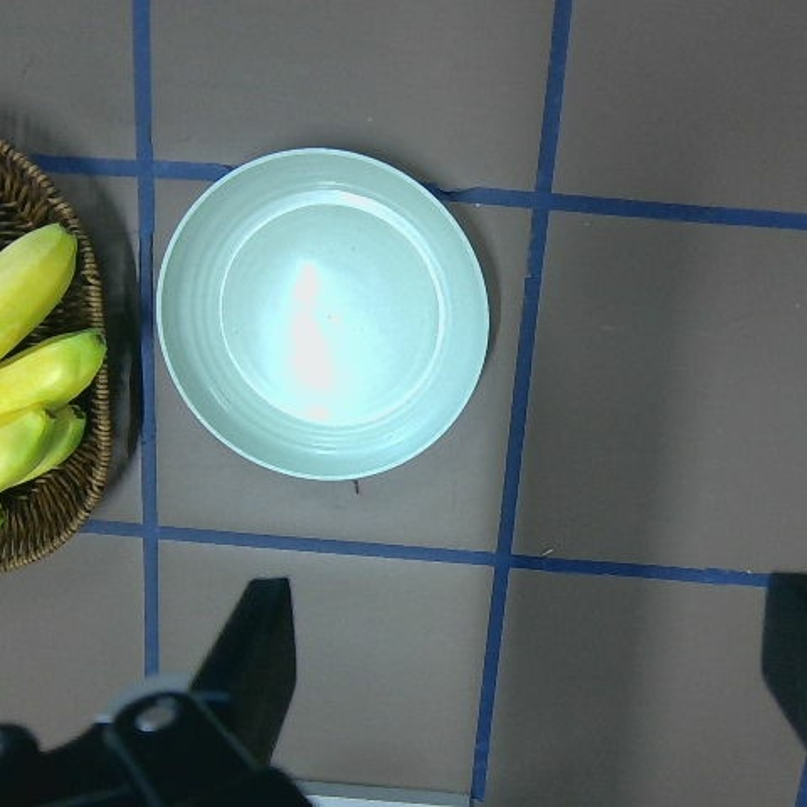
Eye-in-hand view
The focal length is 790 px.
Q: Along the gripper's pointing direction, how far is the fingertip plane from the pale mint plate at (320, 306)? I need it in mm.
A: 332mm
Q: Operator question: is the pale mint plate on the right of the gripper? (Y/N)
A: N
